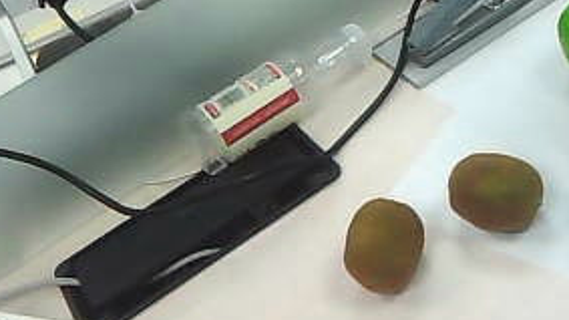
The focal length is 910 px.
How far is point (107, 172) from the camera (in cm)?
87.7
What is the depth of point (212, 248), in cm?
79.6
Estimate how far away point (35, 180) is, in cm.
84.6
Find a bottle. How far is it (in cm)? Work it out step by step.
Location: (276, 91)
Edges: (200, 142), (367, 37)
Size in the image = √((367 - 200)² + (142 - 37)²) = 197 px
Actual size ≈ 19.4 cm
Distance = focal length × actual size / size in the image = 910 × 19.4 / 197 = 89.6 cm
